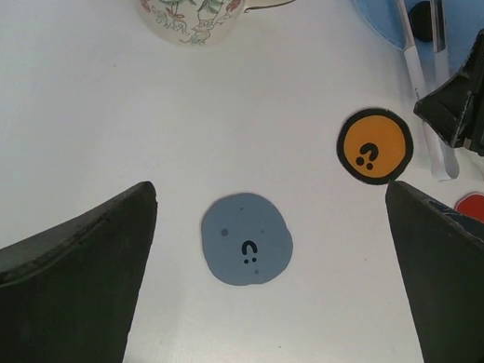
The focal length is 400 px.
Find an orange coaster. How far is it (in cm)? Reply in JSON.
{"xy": [376, 141], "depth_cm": 42.9}
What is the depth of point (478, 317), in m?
0.083
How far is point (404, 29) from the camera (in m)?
0.453
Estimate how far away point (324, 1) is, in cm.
44.1
